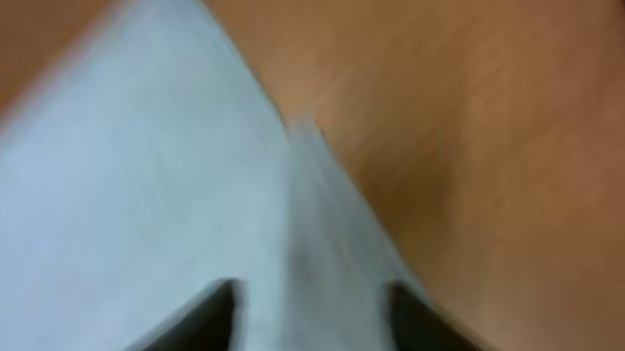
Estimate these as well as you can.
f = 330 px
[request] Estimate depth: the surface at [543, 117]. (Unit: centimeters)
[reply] 17.9 centimeters.
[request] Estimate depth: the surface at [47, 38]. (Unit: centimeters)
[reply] 20.8 centimeters.
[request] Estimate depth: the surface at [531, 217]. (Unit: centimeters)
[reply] 18.2 centimeters.
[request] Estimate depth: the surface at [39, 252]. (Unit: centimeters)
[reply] 21.5 centimeters.
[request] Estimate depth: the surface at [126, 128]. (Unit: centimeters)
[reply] 20.5 centimeters.
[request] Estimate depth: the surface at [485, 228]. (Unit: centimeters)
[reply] 18.5 centimeters.
